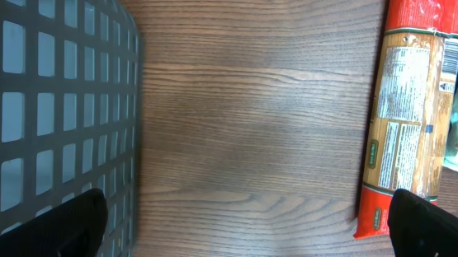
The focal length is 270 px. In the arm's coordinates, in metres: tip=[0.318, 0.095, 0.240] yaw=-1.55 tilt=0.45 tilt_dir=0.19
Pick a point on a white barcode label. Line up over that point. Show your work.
White barcode label: pixel (453, 43)
Spot straight below the gripper: (256, 133)
Error right in the image ≈ 0.213 m
Error up in the image ≈ 0.107 m
Image right, in the arm's axes = (cos(yaw), sin(yaw)) = (cos(-1.55), sin(-1.55)) = (0.021, -1.000)
Image up, in the arm's axes = (-sin(yaw), cos(yaw)) = (1.000, 0.021)
Move = error right · image right + error up · image up = 0.213 · (0.021, -1.000) + 0.107 · (1.000, 0.021) = (0.111, -0.211) m
New position = tip + move = (0.318, 0.095) + (0.111, -0.211) = (0.429, -0.116) m
Distance to move = √(0.111² + (-0.211)²) = 0.238 m
Already lined up (within 0.02 m)? 0.238 ≥ 0.02, so no
